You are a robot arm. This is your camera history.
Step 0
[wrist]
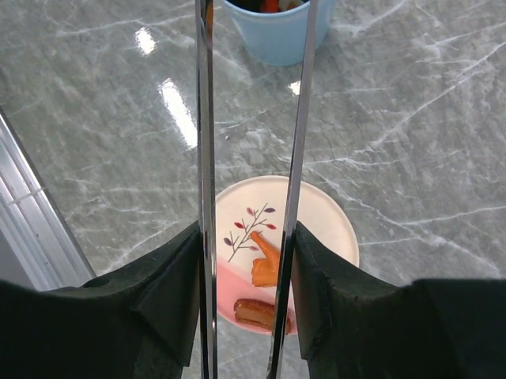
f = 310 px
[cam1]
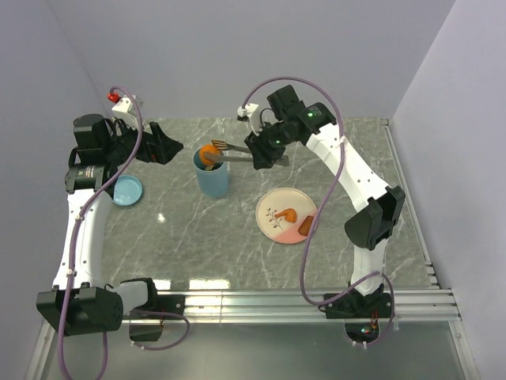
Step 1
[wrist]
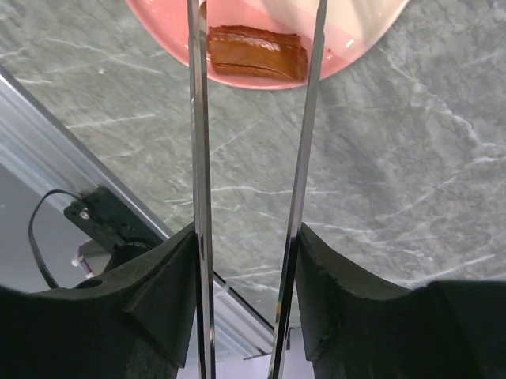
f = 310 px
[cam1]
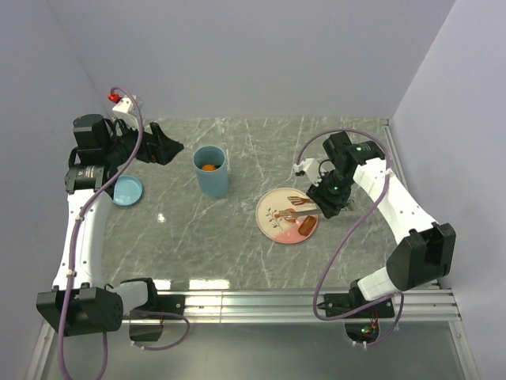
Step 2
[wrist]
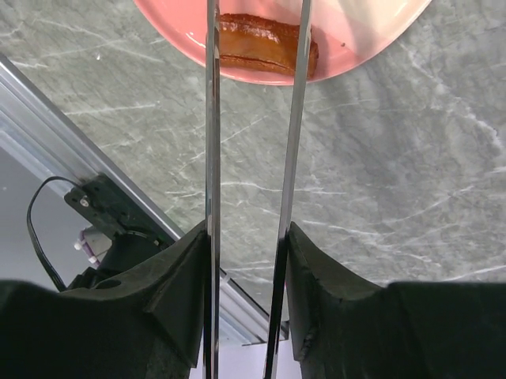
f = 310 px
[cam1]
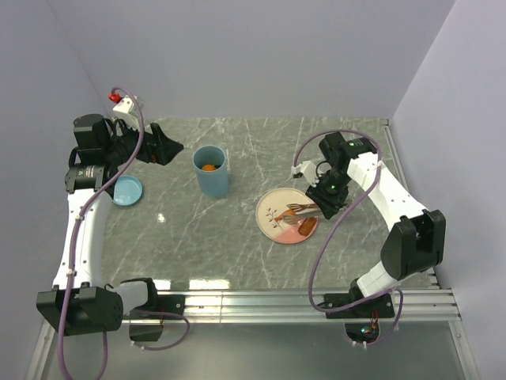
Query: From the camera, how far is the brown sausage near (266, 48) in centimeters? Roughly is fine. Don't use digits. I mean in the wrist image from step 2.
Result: twenty centimetres
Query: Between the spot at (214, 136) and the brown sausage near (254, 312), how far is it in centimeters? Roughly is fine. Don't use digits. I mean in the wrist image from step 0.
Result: twenty-three centimetres
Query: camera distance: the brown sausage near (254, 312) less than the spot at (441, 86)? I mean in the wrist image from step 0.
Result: nope
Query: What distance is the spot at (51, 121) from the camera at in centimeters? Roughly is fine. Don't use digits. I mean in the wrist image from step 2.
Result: twenty-nine centimetres
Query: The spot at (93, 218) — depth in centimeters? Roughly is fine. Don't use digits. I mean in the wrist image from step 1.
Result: thirty-six centimetres
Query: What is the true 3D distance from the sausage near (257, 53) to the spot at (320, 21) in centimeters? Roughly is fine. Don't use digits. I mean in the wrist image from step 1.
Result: five centimetres
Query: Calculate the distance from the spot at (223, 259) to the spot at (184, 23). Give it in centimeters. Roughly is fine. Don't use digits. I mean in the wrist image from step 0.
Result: twenty-nine centimetres
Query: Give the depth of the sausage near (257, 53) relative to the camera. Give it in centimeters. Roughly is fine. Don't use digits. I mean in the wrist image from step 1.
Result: twenty-two centimetres
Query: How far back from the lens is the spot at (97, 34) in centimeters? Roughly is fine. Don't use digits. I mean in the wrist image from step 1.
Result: twenty-four centimetres
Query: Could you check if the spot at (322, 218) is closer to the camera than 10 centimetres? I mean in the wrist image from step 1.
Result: nope
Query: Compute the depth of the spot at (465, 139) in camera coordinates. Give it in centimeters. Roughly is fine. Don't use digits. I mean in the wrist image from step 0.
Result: thirty-five centimetres
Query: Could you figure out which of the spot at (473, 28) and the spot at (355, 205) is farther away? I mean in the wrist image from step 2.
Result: the spot at (355, 205)
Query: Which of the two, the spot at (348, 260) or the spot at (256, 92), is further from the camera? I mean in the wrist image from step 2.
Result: the spot at (348, 260)
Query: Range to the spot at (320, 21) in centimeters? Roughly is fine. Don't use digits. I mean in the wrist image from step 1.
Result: twenty-one centimetres
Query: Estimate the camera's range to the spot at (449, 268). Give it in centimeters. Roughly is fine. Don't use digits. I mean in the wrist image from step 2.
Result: thirty-five centimetres
